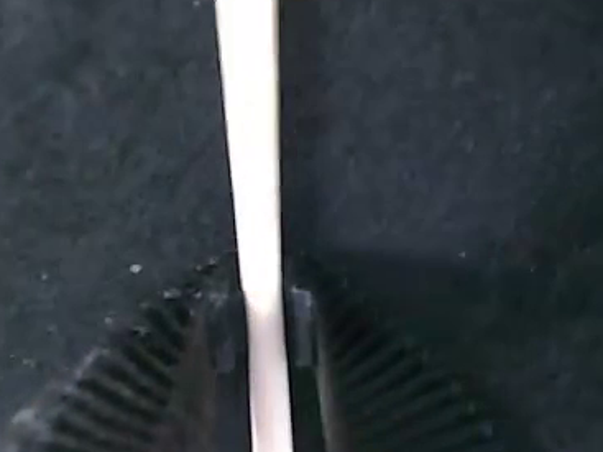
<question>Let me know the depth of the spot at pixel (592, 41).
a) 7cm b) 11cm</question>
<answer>b)</answer>
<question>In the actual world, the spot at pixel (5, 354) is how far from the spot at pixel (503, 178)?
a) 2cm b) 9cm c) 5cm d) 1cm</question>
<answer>b)</answer>
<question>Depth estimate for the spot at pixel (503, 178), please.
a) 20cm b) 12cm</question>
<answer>b)</answer>
